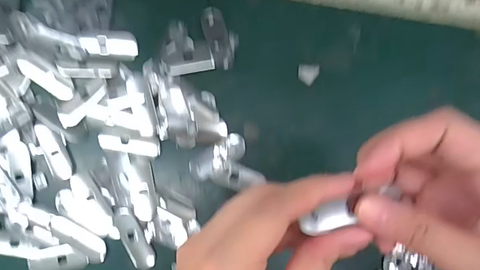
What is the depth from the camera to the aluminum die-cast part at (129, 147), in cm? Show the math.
Edge pixels: (97, 139), (160, 149)
Physical span across the line of sight: about 5.3 cm
Apparent span = sqrt((160 - 97)^2 + (149 - 139)^2) = 64 px
Focal length: about 360 px
Distance = focal length * physical span / apparent span = 360 * 5.3 / 64 = 29.8 cm
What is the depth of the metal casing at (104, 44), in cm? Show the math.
Edge pixels: (80, 45), (137, 45)
Physical span across the line of sight: about 4.9 cm
Apparent span = 137 - 80 = 57 px
Distance = focal length * physical span / apparent span = 360 * 4.9 / 57 = 30.9 cm
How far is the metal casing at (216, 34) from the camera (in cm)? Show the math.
Edge pixels: (206, 7), (231, 66)
Physical span across the line of sight: about 5.4 cm
Apparent span = sqrt((231 - 206)^2 + (66 - 7)^2) = 64 px
Distance = focal length * physical span / apparent span = 360 * 5.4 / 64 = 30.4 cm
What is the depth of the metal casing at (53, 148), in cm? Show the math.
Edge pixels: (41, 124), (64, 180)
Physical span across the line of sight: about 5.1 cm
Apparent span = sqrt((64 - 41)^2 + (180 - 124)^2) = 61 px
Distance = focal length * physical span / apparent span = 360 * 5.1 / 61 = 30.1 cm
